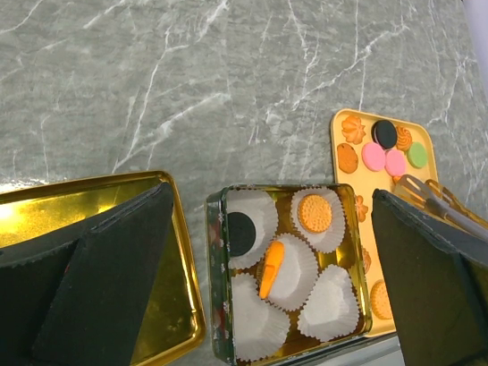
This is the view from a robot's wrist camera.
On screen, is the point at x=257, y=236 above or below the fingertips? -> In the frame, the point at x=257, y=236 is below the fingertips.
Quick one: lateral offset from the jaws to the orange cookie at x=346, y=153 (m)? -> About 0.091 meters right.
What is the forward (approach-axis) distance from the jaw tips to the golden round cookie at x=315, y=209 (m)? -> Something like 0.141 meters.
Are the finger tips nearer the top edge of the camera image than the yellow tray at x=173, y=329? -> Yes.
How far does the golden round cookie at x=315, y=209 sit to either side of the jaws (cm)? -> 4.2 centimeters right, more or less.
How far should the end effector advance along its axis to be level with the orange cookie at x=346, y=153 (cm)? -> It's 23.8 centimeters.
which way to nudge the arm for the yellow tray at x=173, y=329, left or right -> Pretty sure it's left.
